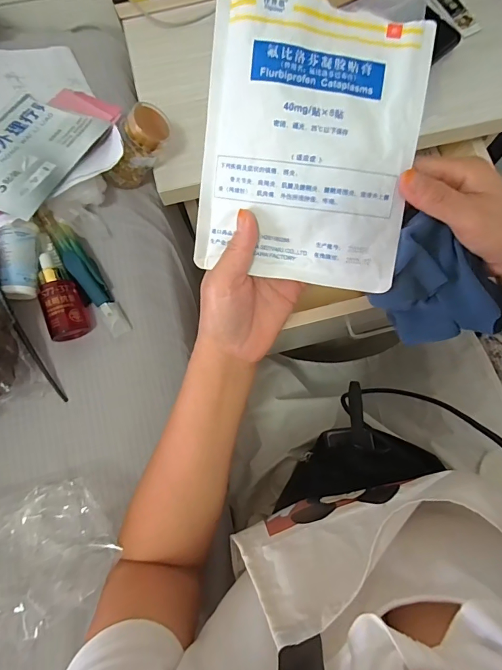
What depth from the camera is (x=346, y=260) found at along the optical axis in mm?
274

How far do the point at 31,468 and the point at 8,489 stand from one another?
0.023 meters

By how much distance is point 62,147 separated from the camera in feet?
1.227

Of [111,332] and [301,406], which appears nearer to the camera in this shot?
[111,332]

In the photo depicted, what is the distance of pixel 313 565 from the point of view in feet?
0.815

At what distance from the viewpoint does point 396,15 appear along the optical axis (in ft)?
1.380

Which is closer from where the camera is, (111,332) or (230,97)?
(230,97)

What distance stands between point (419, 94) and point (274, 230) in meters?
0.129

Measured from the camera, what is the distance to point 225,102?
254 mm

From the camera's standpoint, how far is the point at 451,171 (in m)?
0.263

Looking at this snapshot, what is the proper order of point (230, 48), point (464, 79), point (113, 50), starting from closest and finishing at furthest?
1. point (230, 48)
2. point (113, 50)
3. point (464, 79)

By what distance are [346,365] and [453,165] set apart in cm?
43.9

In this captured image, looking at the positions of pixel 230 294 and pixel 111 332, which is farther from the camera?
pixel 111 332

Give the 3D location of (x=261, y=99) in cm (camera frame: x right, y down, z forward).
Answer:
(0.7, -15.4, 24.6)

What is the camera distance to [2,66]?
0.409 m

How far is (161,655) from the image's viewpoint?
224 mm

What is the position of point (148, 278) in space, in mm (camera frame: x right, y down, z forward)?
(-111, -62, 416)

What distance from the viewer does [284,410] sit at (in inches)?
21.23

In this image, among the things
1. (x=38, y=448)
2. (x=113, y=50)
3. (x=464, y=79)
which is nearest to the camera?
(x=38, y=448)

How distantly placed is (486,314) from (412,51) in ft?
0.619

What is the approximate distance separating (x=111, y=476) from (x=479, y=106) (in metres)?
0.656

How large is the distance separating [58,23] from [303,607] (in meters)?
0.664

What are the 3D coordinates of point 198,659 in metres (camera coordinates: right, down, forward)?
(-0.031, 0.193, 0.230)
